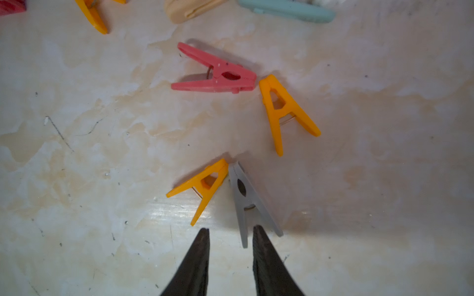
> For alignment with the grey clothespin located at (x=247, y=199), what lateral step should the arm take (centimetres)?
About 1.0 cm right.
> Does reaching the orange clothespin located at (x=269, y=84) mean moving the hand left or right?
From what I can see, right.
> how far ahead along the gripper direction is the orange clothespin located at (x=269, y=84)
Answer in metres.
0.054 m ahead.
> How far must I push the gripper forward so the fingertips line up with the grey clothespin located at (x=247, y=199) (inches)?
1.2 in from the fingertips.
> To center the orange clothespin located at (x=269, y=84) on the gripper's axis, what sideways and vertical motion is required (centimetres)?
The gripper should go 2.3 cm right and 7.2 cm up.
